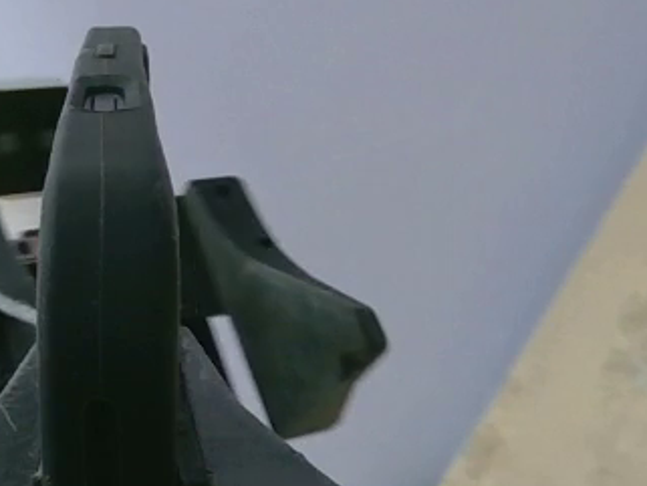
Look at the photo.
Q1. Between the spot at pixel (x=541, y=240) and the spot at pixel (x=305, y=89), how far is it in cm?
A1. roughly 23.9 centimeters

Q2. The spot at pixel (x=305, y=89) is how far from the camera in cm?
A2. Roughly 76.6 centimeters from the viewpoint.

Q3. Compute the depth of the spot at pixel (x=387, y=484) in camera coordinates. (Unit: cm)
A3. Somewhere near 81.8 centimeters.

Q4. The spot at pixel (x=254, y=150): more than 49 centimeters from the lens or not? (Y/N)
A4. Y.

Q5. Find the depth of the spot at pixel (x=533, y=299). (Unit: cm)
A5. It's roughly 80.9 centimeters from the lens.

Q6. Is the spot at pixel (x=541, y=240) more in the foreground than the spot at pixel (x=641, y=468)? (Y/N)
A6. N.

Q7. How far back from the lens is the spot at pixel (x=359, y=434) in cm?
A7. About 81.1 centimeters from the camera.

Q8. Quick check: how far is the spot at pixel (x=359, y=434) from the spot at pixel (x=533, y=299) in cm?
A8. About 19.0 centimeters.

